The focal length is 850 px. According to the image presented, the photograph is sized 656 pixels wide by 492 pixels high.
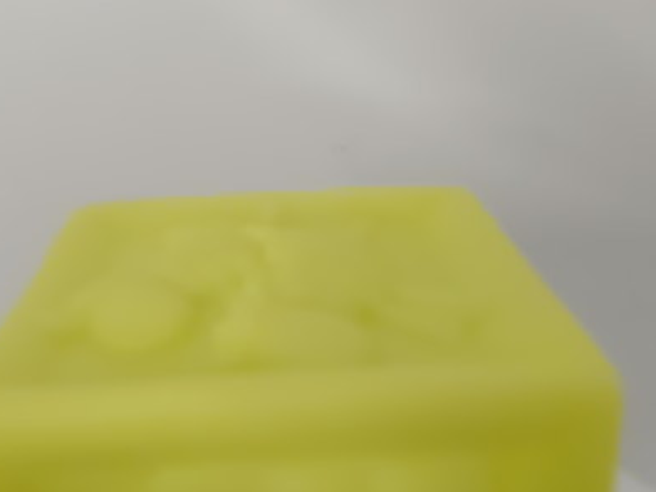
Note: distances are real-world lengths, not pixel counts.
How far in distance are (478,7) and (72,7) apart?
0.094 m

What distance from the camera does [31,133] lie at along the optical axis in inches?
7.91

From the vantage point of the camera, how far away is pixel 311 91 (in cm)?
20.0

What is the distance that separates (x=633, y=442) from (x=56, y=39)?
0.595ft

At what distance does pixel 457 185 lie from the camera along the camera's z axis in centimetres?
20.8

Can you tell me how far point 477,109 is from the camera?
204 millimetres

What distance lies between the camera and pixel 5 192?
206mm

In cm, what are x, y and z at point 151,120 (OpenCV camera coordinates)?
(-4.2, -3.0, 20.1)

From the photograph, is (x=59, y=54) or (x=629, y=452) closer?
(x=59, y=54)

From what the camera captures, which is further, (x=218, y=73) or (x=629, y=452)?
(x=629, y=452)

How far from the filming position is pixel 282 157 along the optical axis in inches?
8.10

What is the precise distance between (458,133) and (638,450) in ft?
0.334

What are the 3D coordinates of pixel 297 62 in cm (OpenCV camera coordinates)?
(-0.7, -4.3, 19.8)

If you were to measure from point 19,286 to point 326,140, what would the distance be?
0.086m

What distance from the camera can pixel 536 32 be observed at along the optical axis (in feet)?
0.650

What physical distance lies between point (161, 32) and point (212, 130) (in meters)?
0.026

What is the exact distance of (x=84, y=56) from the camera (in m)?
0.195

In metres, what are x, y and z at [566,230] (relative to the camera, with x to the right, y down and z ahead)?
(0.059, -0.004, 0.216)

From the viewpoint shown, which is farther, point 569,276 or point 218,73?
point 569,276

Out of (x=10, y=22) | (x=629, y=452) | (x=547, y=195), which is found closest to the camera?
(x=10, y=22)

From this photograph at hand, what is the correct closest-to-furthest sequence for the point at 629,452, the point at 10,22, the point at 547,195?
the point at 10,22
the point at 547,195
the point at 629,452

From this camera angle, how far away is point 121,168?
20.5 centimetres
